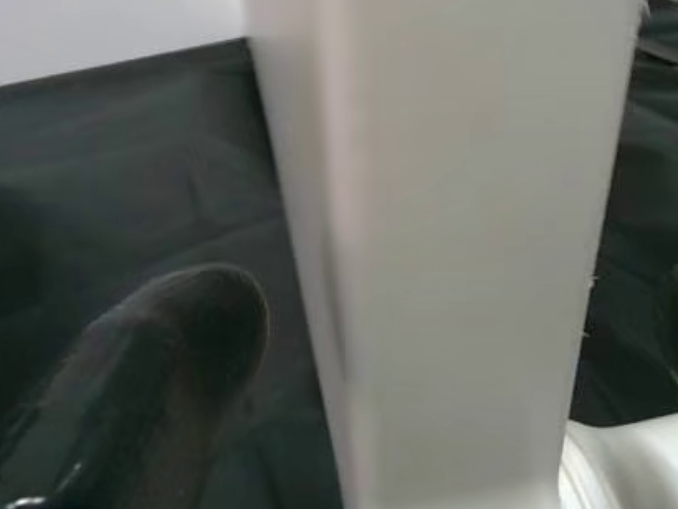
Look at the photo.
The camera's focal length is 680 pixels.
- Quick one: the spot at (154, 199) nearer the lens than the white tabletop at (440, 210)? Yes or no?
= no
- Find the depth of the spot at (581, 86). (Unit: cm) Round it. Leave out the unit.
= 7
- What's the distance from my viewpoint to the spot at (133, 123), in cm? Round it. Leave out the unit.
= 42
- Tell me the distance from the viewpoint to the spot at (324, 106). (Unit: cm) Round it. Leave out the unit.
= 8
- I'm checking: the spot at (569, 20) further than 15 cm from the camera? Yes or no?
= no
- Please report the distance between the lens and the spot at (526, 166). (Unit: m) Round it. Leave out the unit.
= 0.08
